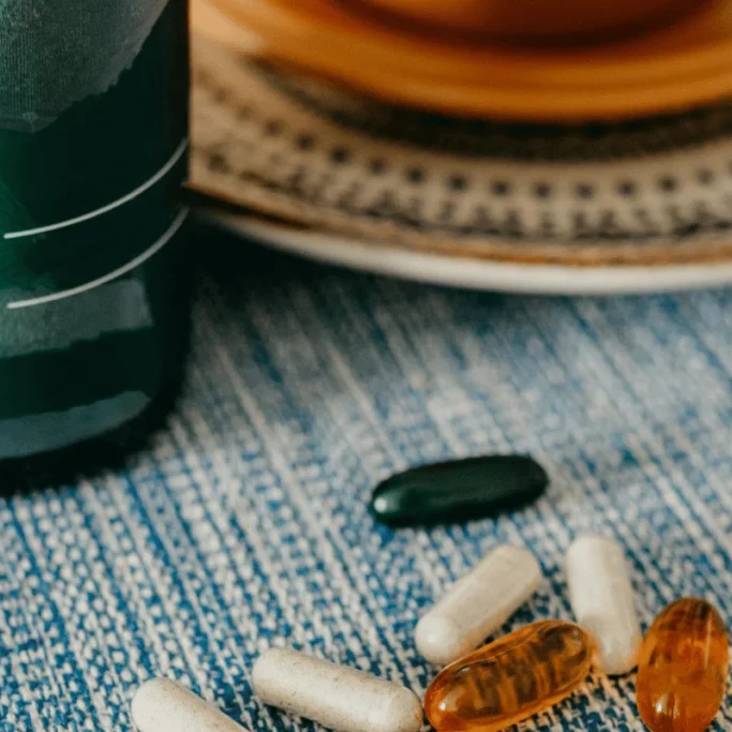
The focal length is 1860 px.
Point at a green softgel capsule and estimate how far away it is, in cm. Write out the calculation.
Location: (459, 491)
Endpoints: (369, 506), (547, 475)
Size in pixels = √((547 - 369)² + (506 - 475)²) = 181 px
Physical size ≈ 2.4 cm
Depth = focal length · physical size / size in pixels = 1860 · 2.4 / 181 = 24.7 cm
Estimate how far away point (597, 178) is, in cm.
28.0
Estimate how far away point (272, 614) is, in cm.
23.5
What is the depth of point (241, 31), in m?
0.269
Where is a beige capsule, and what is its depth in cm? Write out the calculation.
Location: (477, 603)
Endpoints: (421, 655), (533, 555)
Size in pixels = √((533 - 421)² + (655 - 555)²) = 150 px
Physical size ≈ 1.9 cm
Depth = focal length · physical size / size in pixels = 1860 · 1.9 / 150 = 23.6 cm
